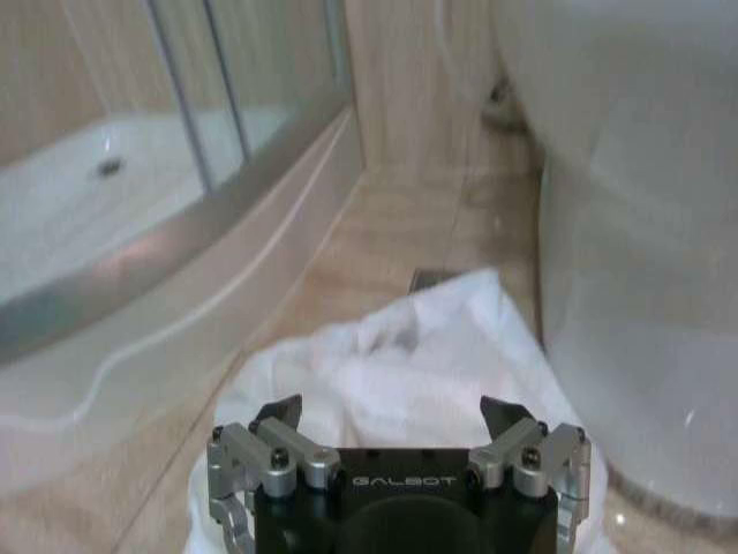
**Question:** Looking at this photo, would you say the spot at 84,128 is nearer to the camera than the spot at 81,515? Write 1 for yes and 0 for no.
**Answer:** 0

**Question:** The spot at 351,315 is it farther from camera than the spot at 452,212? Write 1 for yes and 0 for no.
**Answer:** 0

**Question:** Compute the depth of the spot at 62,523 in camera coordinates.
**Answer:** about 40.3 centimeters

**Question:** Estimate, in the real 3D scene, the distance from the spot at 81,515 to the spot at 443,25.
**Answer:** about 73.9 centimeters

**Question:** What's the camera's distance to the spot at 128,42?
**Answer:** about 88.1 centimeters

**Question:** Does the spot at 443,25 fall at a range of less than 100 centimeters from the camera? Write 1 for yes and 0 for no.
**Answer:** 1

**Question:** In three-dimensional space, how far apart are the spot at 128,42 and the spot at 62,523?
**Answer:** about 81.9 centimeters

